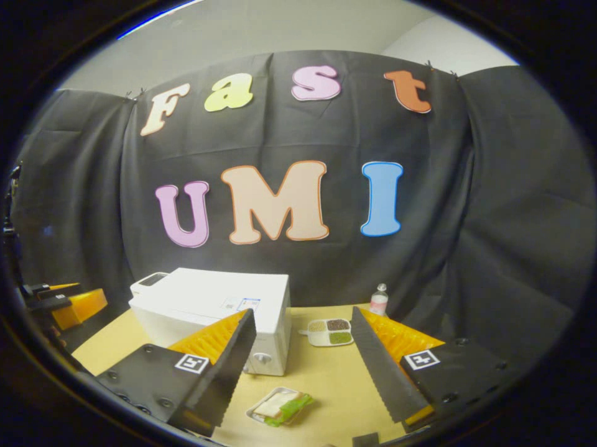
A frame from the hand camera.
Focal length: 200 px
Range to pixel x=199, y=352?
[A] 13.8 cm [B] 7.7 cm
B
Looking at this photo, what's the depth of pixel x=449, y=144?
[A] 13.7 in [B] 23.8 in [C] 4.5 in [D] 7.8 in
B
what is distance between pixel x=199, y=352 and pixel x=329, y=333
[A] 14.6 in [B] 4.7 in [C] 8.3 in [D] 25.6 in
D
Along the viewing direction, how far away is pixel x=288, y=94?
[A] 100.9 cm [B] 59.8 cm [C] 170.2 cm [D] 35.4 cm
B
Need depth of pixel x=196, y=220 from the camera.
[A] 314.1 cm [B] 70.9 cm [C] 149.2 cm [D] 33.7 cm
B
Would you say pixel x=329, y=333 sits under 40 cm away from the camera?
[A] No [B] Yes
A
